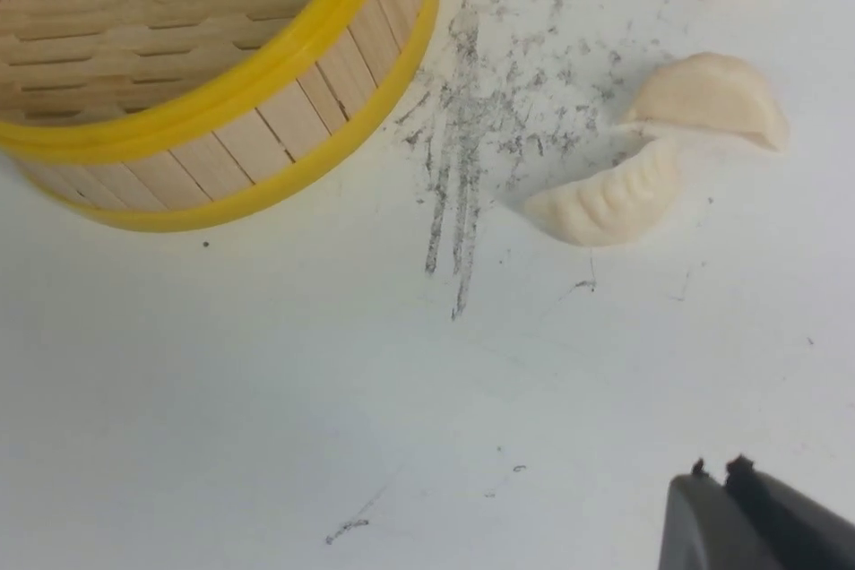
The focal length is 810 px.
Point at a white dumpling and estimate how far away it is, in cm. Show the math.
Location: (602, 209)
Opposite edges: (551, 232), (678, 174)
Size in pixels = √((678 - 551)² + (232 - 174)²) = 140 px
Real size ≈ 4.7 cm
Distance = focal length × real size / size in pixels = 810 × 4.7 / 140 = 27.2 cm
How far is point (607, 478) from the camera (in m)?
0.27
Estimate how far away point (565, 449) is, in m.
0.27
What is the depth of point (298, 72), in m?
0.30
